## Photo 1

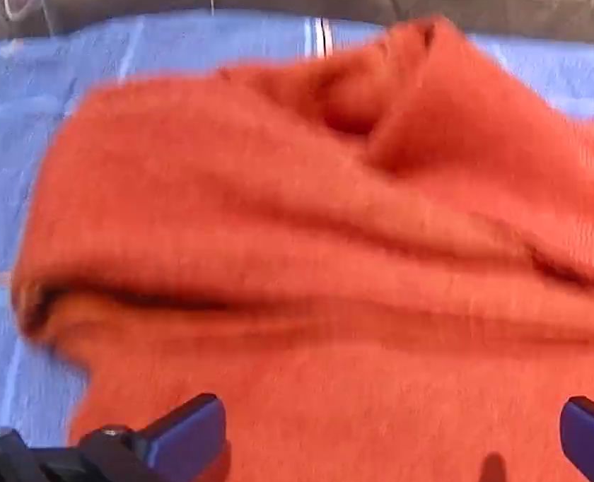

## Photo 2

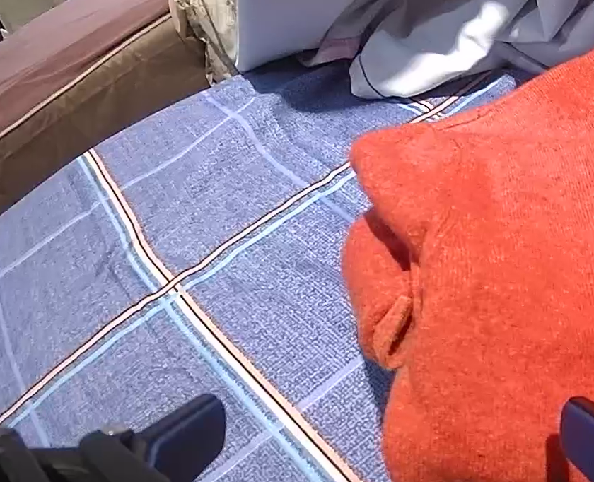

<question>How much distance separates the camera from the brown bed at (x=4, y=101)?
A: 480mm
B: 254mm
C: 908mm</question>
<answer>C</answer>
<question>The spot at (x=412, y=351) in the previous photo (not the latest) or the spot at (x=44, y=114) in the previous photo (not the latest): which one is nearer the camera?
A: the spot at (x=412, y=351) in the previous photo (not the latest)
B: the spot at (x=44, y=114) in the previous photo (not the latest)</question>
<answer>A</answer>
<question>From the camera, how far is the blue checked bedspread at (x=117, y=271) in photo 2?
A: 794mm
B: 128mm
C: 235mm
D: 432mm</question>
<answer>D</answer>
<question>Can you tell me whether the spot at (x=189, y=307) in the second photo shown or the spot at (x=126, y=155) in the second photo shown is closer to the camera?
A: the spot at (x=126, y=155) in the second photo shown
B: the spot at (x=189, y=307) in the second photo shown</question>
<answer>B</answer>
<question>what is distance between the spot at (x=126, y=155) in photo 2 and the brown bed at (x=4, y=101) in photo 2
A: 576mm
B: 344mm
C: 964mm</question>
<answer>A</answer>
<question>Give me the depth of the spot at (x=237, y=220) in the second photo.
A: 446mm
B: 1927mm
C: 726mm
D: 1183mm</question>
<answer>A</answer>
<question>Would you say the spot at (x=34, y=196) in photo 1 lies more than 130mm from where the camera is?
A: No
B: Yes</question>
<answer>B</answer>
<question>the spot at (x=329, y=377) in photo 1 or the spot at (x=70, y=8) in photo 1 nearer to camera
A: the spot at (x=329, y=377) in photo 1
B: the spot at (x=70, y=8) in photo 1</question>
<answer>A</answer>
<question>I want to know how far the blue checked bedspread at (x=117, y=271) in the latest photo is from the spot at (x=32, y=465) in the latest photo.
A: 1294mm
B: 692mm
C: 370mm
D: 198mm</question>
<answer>C</answer>
